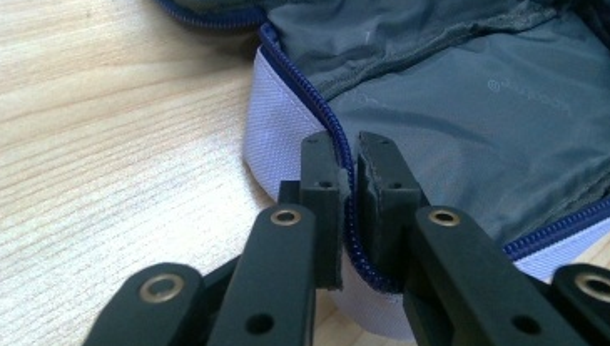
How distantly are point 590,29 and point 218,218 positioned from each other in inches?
8.71

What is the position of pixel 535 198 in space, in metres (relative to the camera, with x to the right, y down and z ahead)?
(0.090, 0.010, 0.137)

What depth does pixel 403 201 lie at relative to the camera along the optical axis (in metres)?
0.078

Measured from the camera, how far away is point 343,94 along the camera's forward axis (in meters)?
0.141

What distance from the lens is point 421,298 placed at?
0.072m

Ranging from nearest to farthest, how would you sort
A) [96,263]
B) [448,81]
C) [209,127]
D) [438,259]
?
[438,259] < [96,263] < [209,127] < [448,81]

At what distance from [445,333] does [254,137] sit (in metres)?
0.087

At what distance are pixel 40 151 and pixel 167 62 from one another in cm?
5.4

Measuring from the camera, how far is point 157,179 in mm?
126

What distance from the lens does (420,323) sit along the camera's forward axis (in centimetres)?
6.9

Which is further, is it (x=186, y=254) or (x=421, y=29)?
(x=421, y=29)

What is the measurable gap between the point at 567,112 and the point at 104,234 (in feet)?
0.665

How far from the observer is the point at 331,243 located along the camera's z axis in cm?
8.0

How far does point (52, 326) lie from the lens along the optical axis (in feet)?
0.344

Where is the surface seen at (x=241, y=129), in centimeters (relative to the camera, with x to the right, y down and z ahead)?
(-2.4, -1.7, 14.1)

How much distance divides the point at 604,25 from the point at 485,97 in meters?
0.093

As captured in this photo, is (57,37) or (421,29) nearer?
(57,37)

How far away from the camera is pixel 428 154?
0.138 metres

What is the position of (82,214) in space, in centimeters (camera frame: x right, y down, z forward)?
(-7.0, 1.3, 11.8)

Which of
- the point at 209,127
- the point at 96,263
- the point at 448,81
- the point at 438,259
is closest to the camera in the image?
the point at 438,259

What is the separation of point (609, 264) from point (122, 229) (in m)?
0.193

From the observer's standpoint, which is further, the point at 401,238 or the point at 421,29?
the point at 421,29

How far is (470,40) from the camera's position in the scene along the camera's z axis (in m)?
0.174
